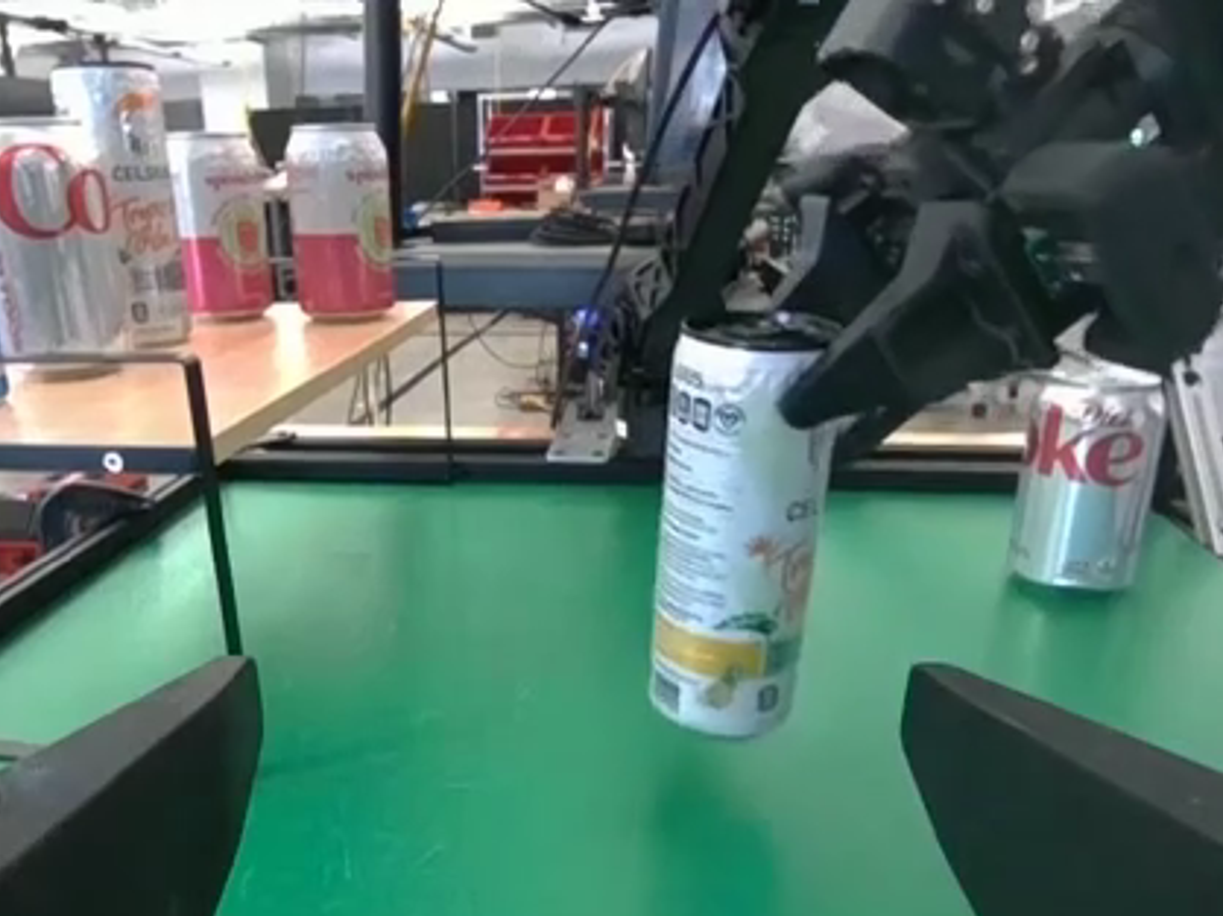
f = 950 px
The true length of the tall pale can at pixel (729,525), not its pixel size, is 14.9 cm.
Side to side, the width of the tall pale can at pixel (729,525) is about 5.3 cm.
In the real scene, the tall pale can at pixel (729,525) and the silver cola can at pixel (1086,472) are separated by 32.7 cm, point to point.
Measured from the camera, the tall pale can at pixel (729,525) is 31.5 cm away.
